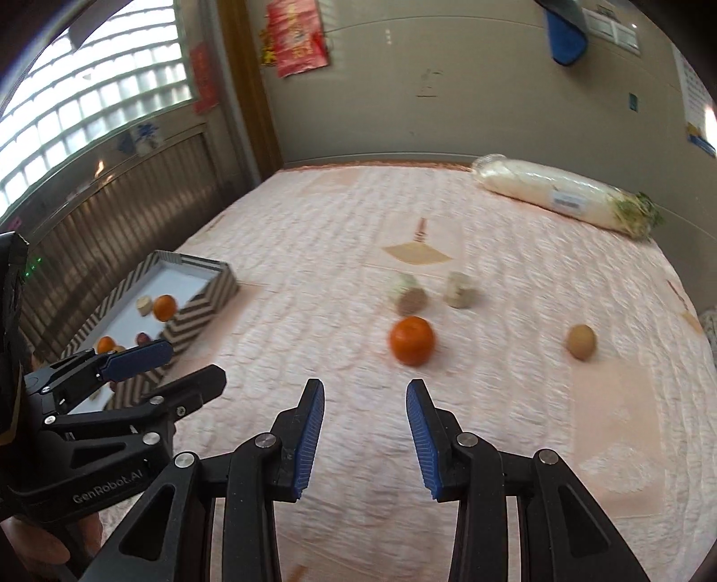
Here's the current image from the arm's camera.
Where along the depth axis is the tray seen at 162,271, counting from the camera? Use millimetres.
361

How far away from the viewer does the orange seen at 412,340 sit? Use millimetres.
183

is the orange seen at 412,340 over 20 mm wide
Yes

